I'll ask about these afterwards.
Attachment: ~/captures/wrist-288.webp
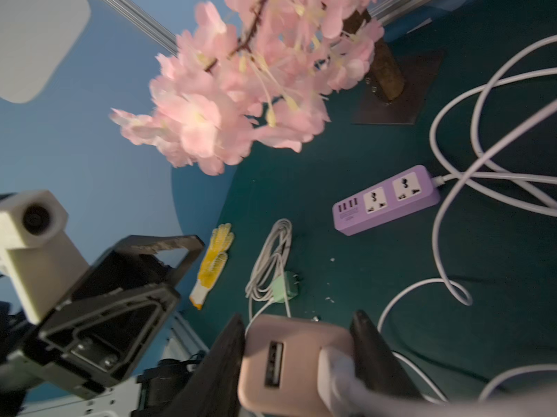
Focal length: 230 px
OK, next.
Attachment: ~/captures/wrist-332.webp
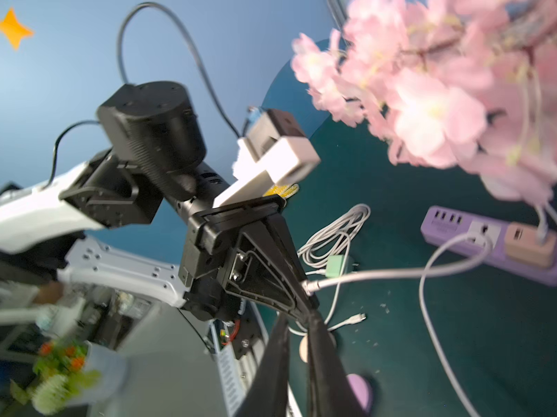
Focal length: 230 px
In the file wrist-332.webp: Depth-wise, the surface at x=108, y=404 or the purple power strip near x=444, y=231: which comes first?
the purple power strip near x=444, y=231
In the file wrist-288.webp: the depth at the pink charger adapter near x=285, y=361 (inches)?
3 inches
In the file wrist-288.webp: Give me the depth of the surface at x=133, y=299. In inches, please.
7 inches
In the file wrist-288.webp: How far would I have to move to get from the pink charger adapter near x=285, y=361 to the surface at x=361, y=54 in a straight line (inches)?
8 inches
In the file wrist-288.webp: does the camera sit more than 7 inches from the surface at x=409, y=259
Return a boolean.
true
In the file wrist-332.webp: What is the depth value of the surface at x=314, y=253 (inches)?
21 inches
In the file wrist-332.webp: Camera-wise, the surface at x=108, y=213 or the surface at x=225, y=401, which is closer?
the surface at x=108, y=213
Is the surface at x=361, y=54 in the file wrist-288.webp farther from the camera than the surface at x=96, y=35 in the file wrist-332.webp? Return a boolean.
false
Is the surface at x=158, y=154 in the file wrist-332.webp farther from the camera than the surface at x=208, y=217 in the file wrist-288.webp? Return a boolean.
false
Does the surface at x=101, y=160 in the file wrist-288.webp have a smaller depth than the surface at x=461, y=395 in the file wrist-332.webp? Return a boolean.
false
